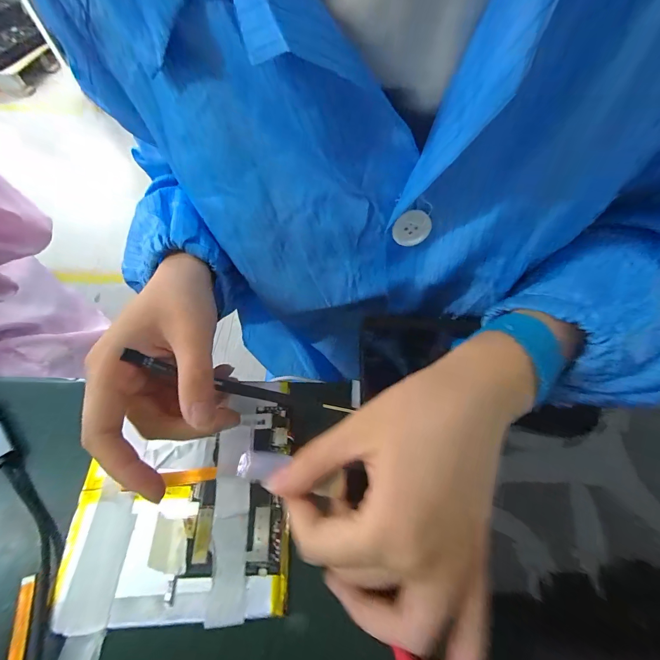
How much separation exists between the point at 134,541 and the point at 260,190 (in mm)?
210

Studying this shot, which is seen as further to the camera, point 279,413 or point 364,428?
point 279,413

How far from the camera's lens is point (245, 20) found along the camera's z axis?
98 mm

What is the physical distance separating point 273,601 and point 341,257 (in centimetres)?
19.4

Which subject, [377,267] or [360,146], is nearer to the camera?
[360,146]

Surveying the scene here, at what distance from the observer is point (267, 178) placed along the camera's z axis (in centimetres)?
16.3

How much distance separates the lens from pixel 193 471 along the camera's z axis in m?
0.19

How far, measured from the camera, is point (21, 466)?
0.650ft

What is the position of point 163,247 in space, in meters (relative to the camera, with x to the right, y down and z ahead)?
(-0.106, -0.052, 0.196)

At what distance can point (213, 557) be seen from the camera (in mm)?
170

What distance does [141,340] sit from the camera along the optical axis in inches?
6.31

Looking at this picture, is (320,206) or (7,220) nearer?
(320,206)

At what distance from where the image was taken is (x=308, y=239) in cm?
18.7

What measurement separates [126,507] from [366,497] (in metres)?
0.16

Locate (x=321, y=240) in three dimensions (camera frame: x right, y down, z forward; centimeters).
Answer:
(-0.5, -5.4, 18.6)

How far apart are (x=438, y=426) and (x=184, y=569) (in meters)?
0.16

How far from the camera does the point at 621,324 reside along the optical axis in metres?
0.14

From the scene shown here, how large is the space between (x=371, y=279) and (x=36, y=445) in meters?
0.25

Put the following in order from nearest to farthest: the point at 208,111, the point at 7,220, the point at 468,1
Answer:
the point at 468,1, the point at 208,111, the point at 7,220

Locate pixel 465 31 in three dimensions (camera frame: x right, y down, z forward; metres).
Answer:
(0.047, -0.103, 0.106)

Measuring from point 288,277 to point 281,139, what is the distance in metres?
0.09

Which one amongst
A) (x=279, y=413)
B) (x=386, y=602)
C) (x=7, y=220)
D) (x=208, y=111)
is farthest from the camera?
(x=7, y=220)

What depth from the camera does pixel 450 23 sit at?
0.343ft
